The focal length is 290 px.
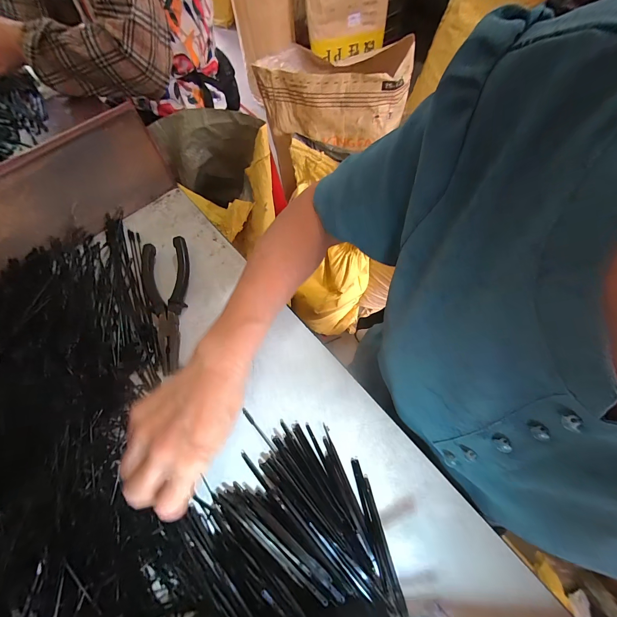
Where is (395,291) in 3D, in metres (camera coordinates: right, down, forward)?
(0.078, -0.015, 0.258)

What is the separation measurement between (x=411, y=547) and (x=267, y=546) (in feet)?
0.412

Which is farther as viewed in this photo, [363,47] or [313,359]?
[363,47]

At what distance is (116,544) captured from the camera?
0.796 ft

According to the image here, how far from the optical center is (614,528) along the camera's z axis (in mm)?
160

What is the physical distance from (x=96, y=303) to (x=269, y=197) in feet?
1.154

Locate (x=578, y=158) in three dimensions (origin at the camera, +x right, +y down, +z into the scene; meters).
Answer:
(0.132, -0.073, 0.140)

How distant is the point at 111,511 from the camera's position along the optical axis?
25.7 centimetres

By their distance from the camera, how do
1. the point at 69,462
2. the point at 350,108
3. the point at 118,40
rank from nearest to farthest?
1. the point at 69,462
2. the point at 118,40
3. the point at 350,108

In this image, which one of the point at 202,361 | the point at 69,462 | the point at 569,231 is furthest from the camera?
the point at 69,462

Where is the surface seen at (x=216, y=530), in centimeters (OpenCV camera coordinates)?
(-8.3, 20.1, 26.1)

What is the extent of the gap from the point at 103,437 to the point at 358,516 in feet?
0.856

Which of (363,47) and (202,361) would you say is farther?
(363,47)

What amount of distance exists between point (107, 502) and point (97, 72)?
68.5 centimetres

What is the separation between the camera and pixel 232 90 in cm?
85.5

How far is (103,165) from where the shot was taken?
37.4 cm

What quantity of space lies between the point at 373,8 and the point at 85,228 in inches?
70.09

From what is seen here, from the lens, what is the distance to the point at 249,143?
1.971 ft

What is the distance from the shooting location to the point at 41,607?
0.714ft

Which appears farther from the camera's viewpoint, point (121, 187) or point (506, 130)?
point (121, 187)

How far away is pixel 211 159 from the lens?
63.0cm

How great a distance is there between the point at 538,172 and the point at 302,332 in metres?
0.246

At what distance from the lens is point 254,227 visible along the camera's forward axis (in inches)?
23.82
